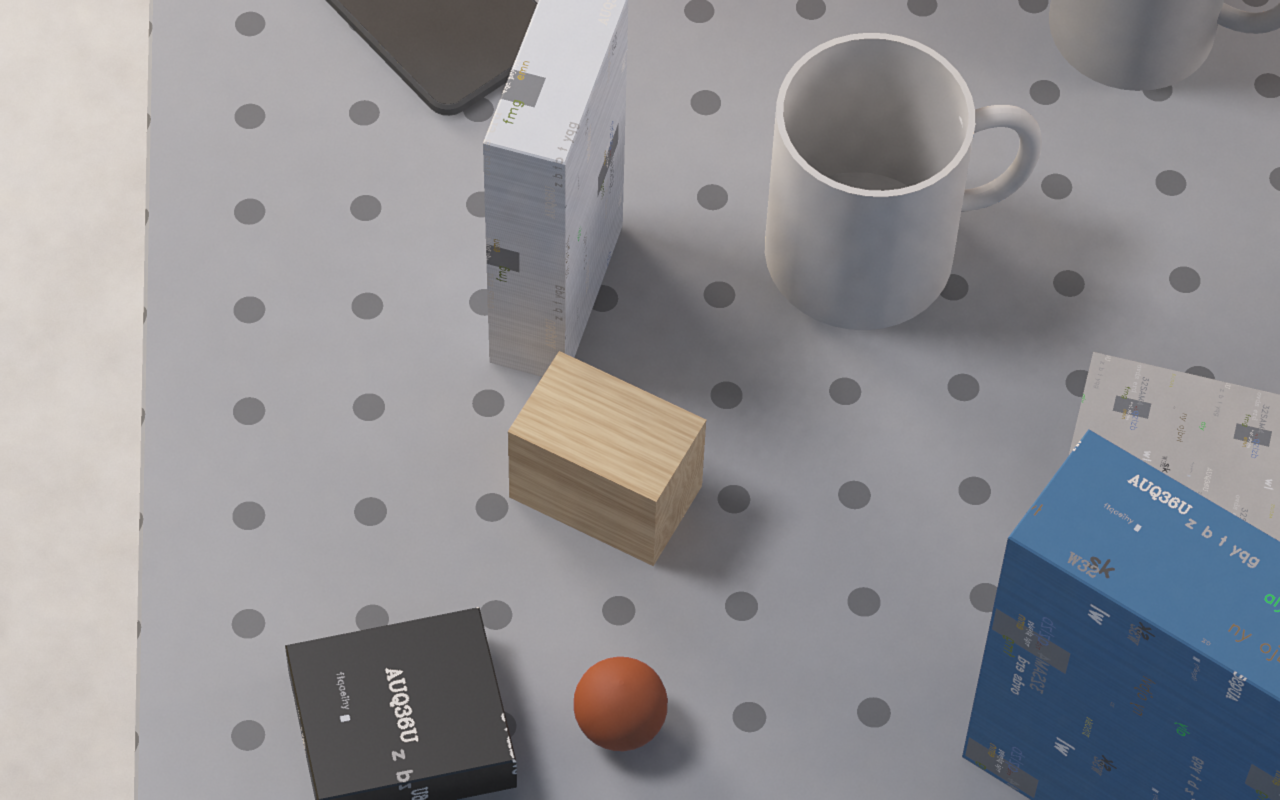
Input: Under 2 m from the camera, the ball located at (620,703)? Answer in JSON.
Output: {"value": true}
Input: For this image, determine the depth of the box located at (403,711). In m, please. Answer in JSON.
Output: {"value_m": 1.60}
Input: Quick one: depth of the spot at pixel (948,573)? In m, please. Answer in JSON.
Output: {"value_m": 1.67}
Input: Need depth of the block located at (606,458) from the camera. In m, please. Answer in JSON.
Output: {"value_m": 1.63}
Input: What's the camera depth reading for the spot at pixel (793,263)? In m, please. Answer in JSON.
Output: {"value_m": 1.71}
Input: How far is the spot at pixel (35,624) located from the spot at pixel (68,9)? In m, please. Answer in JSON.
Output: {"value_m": 0.53}
